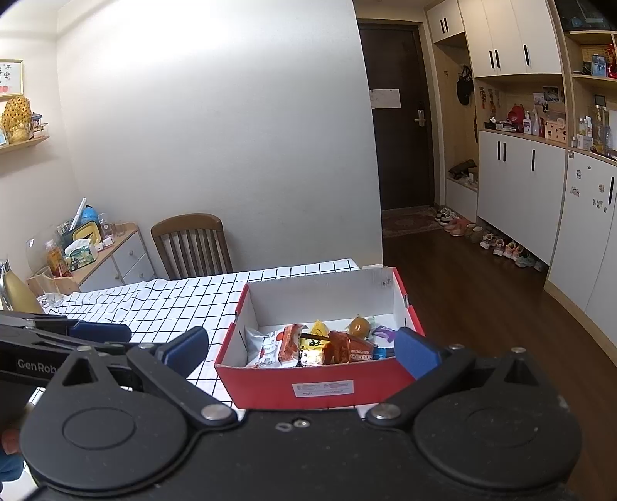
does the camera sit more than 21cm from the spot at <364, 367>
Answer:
Yes
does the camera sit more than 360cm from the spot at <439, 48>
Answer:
No
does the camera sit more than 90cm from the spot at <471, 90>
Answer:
Yes
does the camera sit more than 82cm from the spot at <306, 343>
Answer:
No
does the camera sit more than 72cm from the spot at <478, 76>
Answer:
Yes
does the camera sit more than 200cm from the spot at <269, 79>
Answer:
No
